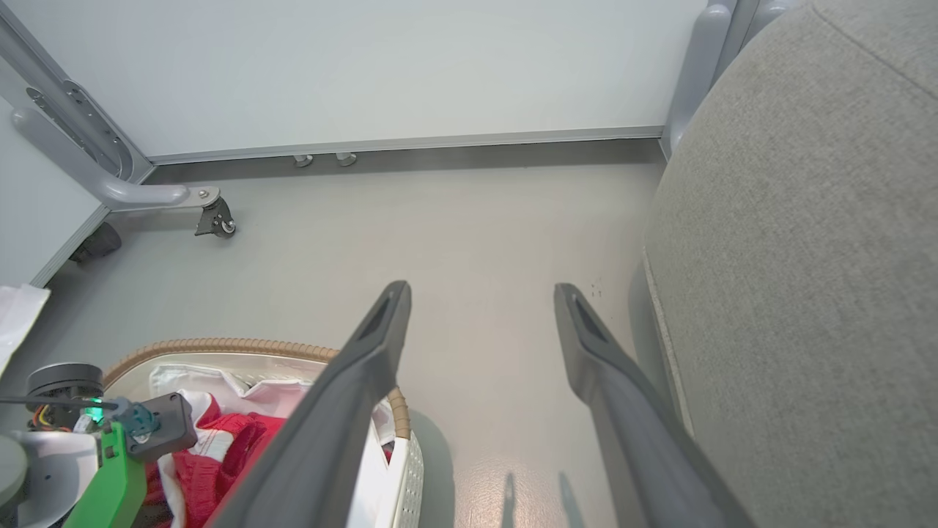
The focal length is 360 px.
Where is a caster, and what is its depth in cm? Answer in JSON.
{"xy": [216, 218], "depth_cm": 58.4}
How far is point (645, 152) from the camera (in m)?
0.61
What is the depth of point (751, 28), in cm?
42.2
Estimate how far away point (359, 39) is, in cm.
47.9
